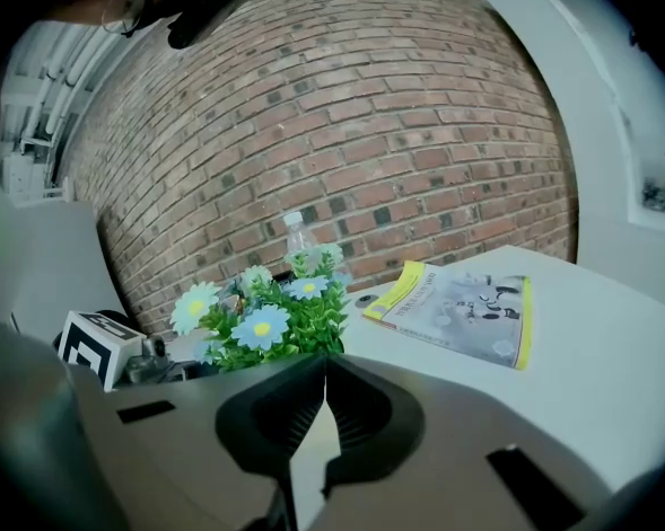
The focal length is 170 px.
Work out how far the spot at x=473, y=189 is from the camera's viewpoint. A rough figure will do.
That's 357mm.

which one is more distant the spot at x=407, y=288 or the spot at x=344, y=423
the spot at x=407, y=288

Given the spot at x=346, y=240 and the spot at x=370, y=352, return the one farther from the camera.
Looks like the spot at x=346, y=240.

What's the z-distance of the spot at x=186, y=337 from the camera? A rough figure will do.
The camera is 425mm from the spot at x=186, y=337.

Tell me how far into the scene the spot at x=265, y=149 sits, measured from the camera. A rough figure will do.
Depth: 356mm.

